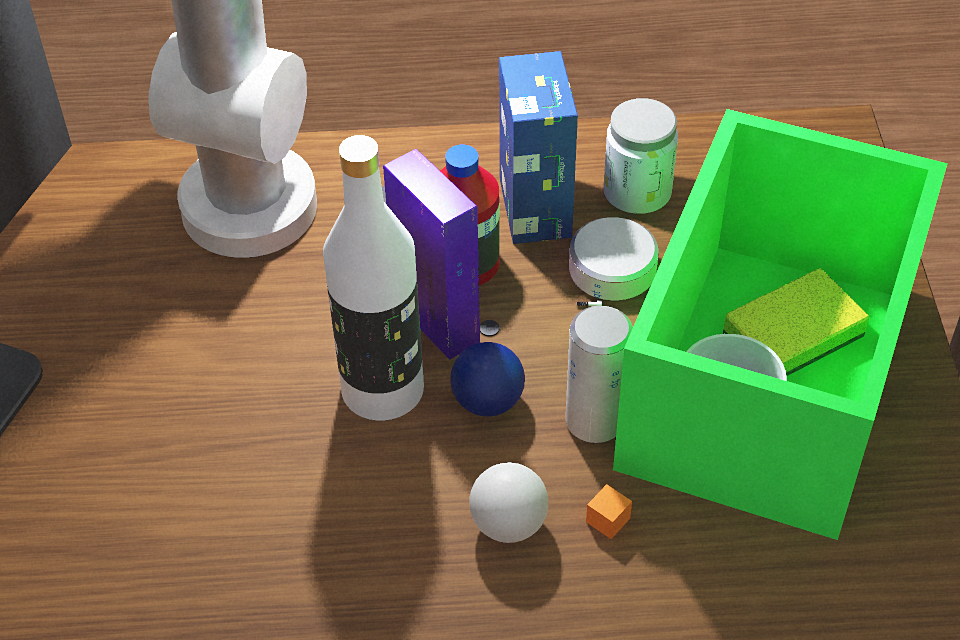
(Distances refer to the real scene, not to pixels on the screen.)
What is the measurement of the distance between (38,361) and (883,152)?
792 mm

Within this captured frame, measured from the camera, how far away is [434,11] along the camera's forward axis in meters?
2.822

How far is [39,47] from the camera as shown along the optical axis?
4.672 ft

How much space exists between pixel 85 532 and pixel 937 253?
5.071 feet

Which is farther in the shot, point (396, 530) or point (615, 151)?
point (615, 151)

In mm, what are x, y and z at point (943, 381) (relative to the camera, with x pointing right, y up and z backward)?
(425, -56, -1421)

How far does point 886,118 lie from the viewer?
262.3 centimetres

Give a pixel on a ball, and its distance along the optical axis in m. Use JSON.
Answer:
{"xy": [508, 502], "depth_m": 1.269}

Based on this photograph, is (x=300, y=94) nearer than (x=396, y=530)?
No

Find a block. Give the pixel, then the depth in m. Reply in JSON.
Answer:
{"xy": [608, 511], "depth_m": 1.303}

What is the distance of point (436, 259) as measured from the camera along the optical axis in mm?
1353

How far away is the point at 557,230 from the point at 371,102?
1.200 meters

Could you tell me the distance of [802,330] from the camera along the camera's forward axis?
4.663 ft

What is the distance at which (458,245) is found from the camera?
1.337 meters

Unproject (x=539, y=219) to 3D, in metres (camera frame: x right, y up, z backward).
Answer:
(0.058, 0.098, -1.515)

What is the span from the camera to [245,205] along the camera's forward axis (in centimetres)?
151.1

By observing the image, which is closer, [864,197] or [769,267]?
[864,197]

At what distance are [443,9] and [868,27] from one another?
2.510 ft

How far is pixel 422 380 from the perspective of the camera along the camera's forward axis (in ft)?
4.622
